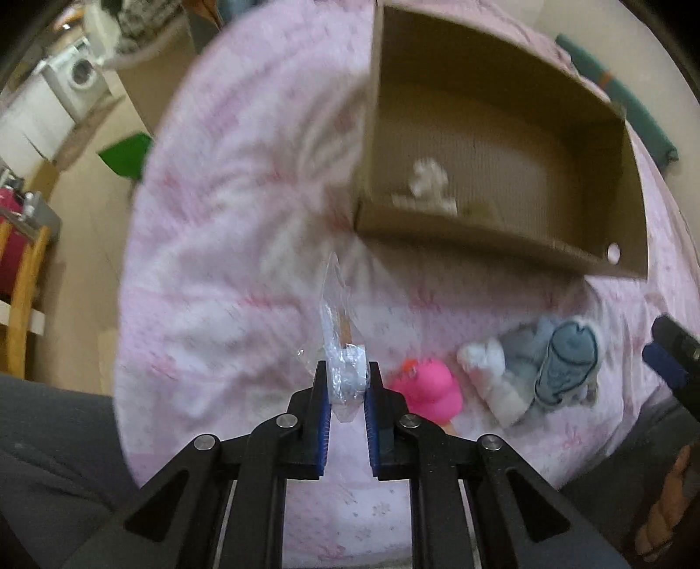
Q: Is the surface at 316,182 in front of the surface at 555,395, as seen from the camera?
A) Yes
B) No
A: B) No
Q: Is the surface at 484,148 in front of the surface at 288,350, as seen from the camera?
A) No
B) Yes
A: A) No
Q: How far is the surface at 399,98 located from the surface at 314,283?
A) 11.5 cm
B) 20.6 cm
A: B) 20.6 cm
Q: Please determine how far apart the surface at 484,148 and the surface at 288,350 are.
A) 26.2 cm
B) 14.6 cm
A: A) 26.2 cm
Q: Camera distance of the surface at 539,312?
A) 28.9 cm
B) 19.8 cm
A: B) 19.8 cm
